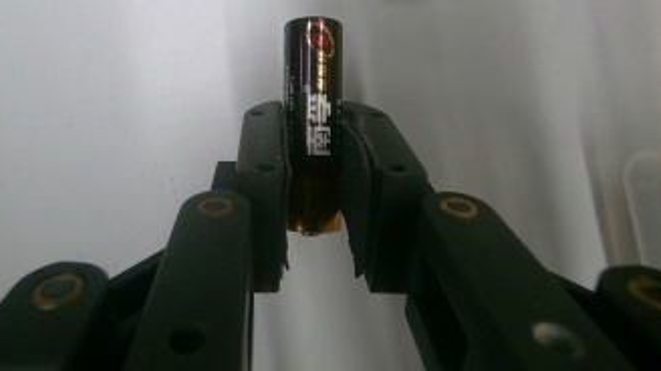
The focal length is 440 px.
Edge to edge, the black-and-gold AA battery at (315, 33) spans 12mm.
